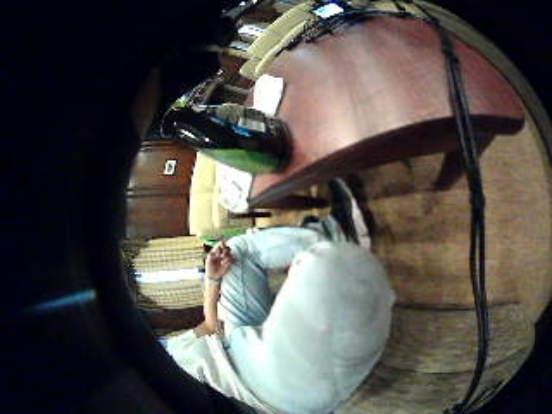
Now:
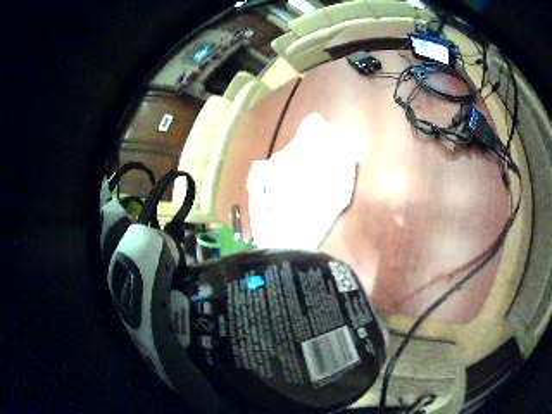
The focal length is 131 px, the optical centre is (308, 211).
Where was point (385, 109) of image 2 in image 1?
[299, 49]
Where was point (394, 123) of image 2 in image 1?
[303, 50]
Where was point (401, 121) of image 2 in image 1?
[307, 46]
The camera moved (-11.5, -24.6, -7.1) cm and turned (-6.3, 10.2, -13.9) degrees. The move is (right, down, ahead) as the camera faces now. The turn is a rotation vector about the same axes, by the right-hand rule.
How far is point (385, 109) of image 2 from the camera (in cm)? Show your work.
Same point in image 1: (299, 49)
Lens distortion: too large to triangulate
Depth ≈ 21.5 cm
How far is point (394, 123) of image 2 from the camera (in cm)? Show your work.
Same point in image 1: (303, 50)
Lens distortion: too large to triangulate
Depth ≈ 20.5 cm
